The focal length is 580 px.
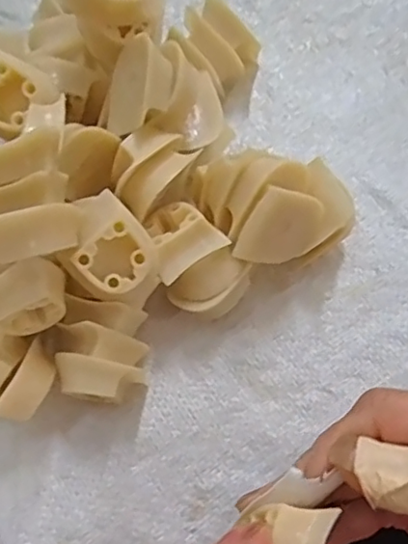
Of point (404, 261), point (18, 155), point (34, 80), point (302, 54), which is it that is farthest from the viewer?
point (302, 54)

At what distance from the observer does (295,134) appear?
1.209ft

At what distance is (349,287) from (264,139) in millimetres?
108

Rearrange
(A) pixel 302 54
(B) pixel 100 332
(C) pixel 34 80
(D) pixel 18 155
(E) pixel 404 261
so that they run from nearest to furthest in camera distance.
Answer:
1. (D) pixel 18 155
2. (B) pixel 100 332
3. (C) pixel 34 80
4. (E) pixel 404 261
5. (A) pixel 302 54

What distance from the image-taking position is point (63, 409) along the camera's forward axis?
294 mm

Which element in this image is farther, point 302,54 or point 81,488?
point 302,54

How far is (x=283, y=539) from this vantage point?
186 millimetres

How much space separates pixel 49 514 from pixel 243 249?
0.534 ft

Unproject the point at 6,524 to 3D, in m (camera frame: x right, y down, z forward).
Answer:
(-0.098, 0.125, 0.267)

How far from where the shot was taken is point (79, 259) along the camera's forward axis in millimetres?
256

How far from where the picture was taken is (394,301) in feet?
1.068

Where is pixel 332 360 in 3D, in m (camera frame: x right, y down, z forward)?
(0.069, 0.049, 0.311)

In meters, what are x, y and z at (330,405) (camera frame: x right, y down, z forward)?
(0.066, 0.072, 0.300)

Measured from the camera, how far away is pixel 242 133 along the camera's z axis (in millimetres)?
370

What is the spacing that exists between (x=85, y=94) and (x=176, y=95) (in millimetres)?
62

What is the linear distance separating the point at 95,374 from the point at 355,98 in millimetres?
240

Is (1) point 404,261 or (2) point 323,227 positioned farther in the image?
(1) point 404,261

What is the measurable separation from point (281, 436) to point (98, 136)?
0.586ft

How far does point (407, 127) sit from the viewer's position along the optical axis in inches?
14.68

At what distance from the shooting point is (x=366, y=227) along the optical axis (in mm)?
345

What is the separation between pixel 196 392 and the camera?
30.0 cm

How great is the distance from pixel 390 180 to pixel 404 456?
0.679 feet
